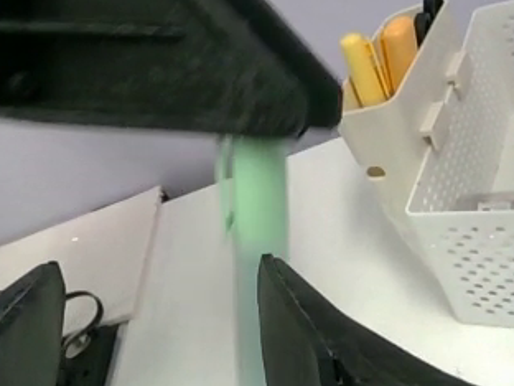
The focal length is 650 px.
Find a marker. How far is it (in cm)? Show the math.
Location: (397, 37)
Edges: (395, 18), (405, 77)
Apparent span = sqrt((405 - 395)^2 + (77 - 18)^2) = 60 px
Physical span ≈ 3.4 cm
Distance = focal length * physical span / apparent span = 650 * 3.4 / 60 = 36.8 cm
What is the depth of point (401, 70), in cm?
37.5
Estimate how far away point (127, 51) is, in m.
0.158
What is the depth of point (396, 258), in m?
0.465
